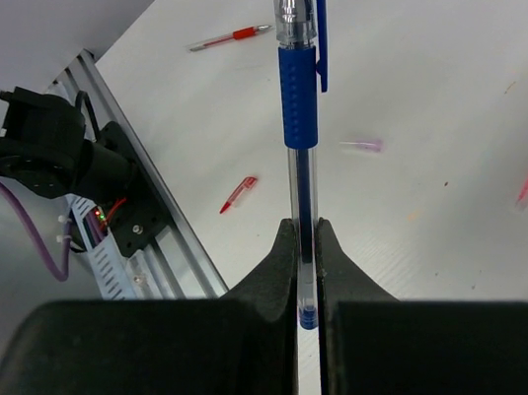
closer one? the blue grip at column 297, row 62 / the red pen at column 251, row 32 -> blue grip
Estimate the physical length of the blue grip at column 297, row 62 from the picture. I need it in cm. Leave out the unit. -> 2.6
